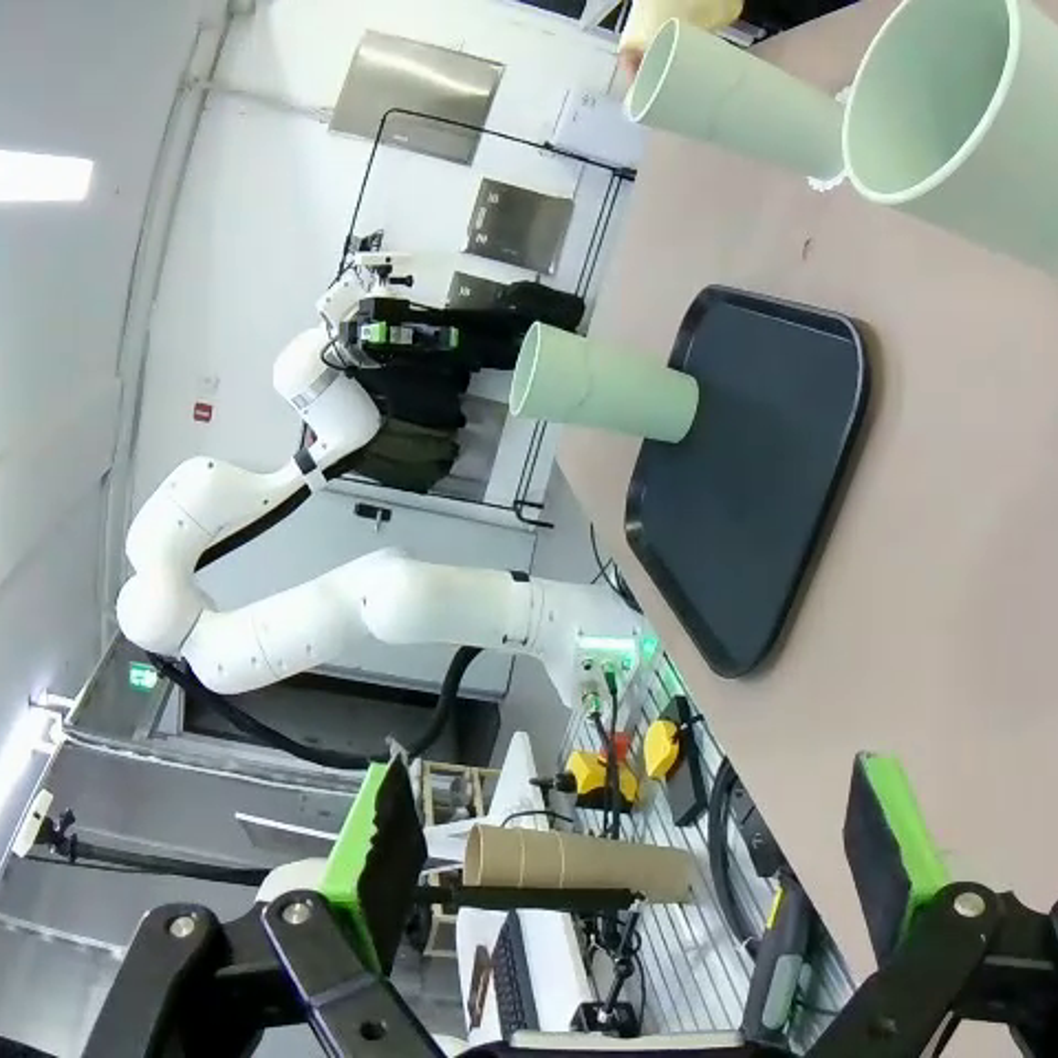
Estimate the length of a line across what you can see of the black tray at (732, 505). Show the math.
Physical size ≈ 26.5 cm
Edge pixels: (690, 635), (795, 305)
Size in the image = sqrt((795 - 690)^2 + (635 - 305)^2) = 346 px
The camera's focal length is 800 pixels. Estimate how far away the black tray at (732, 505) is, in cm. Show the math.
Distance from the camera = focal length * physical size / size in the image = 800 * 26.5 / 346 = 61.3 cm
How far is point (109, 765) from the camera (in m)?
3.174
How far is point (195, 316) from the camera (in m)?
3.757
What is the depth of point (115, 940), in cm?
243.4
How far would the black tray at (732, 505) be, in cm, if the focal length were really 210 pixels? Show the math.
Distance from the camera = focal length * physical size / size in the image = 210 * 26.5 / 346 = 16.1 cm
